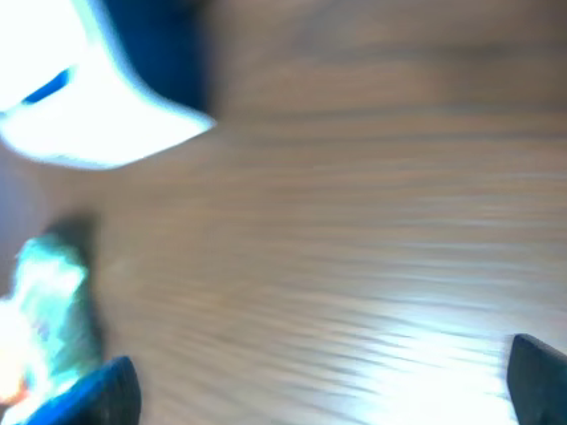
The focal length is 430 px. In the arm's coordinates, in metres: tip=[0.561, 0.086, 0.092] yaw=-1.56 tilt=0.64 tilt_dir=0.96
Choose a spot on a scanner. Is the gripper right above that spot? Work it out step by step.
Scanner: at (63, 80)
Spot straight below the gripper: (434, 295)
Offset right in the image ≈ -0.139 m
Offset up in the image ≈ 0.090 m
Image right, in the arm's axes = (cos(yaw), sin(yaw)) = (cos(-1.56), sin(-1.56)) = (0.011, -1.000)
Image up, in the arm's axes = (-sin(yaw), cos(yaw)) = (1.000, 0.011)
Move = offset right × image right + offset up × image up = -0.139 × (0.011, -1.000) + 0.090 × (1.000, 0.011) = (0.088, 0.140) m
Goal = tip + move = (0.561, 0.086) + (0.088, 0.140) = (0.649, 0.226) m
Length of the move = √(0.088² + 0.140²) = 0.165 m
Lined up (within 0.02 m)? 0.165 ≥ 0.02, so no
